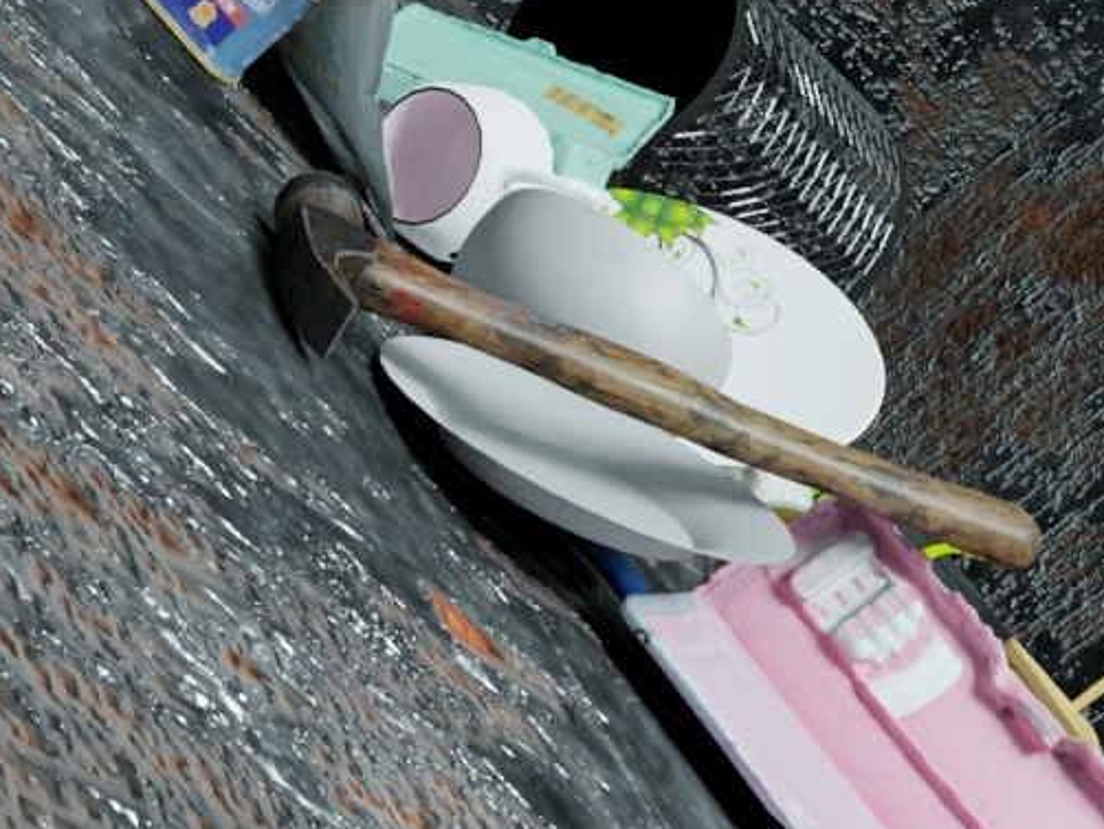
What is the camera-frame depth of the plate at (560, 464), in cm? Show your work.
Opposite edges: (383, 370), (793, 550)
True span across the view ≈ 17.0 cm
Apparent span = √((793 - 383)² + (550 - 370)²) = 448 px
Focal length ≈ 2020 px
Depth = focal length × true span / apparent span = 2020 × 17.0 / 448 = 76.7 cm
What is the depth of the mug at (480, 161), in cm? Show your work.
Opposite edges: (389, 198), (608, 198)
True span across the view ≈ 10.9 cm
Apparent span = 608 - 389 = 219 px
Depth = focal length × true span / apparent span = 2020 × 10.9 / 219 = 100.5 cm
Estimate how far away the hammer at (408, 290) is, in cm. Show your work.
Opposite edges: (276, 198), (1034, 565)
True span across the view ≈ 31.9 cm
Apparent span = √((1034 - 276)² + (565 - 198)²) = 842 px
Depth = focal length × true span / apparent span = 2020 × 31.9 / 842 = 76.5 cm
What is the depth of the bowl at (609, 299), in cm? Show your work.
Opposite edges: (461, 246), (731, 358)
True span across the view ≈ 13.0 cm
Apparent span = √((731 - 461)² + (358 - 246)²) = 292 px
Depth = focal length × true span / apparent span = 2020 × 13.0 / 292 = 89.9 cm
